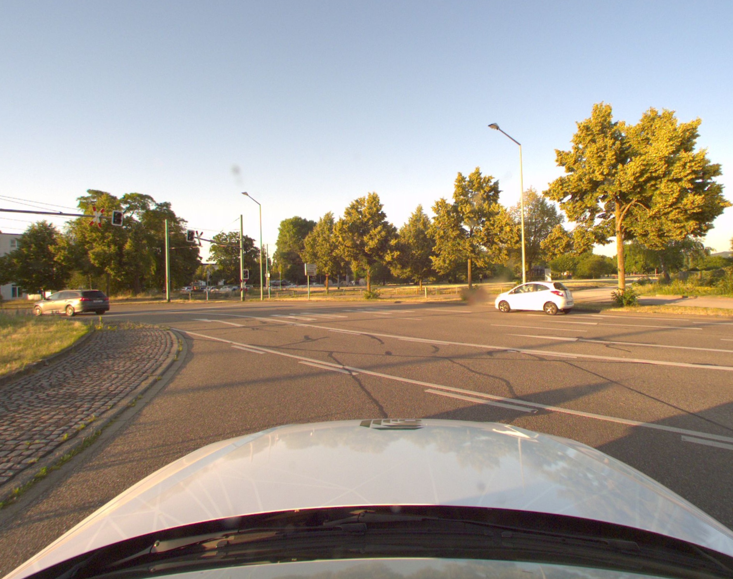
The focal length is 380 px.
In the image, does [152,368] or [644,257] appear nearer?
[152,368]

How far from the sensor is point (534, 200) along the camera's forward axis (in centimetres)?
3139

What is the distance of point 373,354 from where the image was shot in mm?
8054

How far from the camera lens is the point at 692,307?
1689 cm

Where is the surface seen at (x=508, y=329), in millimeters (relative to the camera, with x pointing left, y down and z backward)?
(-4465, 1220, -11605)

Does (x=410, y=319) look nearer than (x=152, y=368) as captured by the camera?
No

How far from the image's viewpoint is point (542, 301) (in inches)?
649

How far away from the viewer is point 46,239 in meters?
48.0

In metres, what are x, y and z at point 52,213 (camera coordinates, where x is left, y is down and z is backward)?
(17.75, -4.28, -22.26)

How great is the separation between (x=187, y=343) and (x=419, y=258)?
31435 mm

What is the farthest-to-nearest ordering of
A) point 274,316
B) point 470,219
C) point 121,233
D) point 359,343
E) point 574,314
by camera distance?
point 121,233 → point 470,219 → point 274,316 → point 574,314 → point 359,343

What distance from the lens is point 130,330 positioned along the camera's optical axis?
42.1 ft

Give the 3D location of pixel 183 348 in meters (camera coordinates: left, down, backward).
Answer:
(4.24, 1.35, -9.10)

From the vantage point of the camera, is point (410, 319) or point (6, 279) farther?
point (6, 279)

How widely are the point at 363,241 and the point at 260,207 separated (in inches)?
474

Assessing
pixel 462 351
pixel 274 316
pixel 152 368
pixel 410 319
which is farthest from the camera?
pixel 274 316

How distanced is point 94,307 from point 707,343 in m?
26.8

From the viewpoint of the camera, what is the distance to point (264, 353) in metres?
8.24

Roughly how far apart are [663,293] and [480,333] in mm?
20412

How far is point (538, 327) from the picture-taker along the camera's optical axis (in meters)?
11.9

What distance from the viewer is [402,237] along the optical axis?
125ft

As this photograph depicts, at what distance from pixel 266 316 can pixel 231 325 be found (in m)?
3.47

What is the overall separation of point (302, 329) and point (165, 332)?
13.7ft
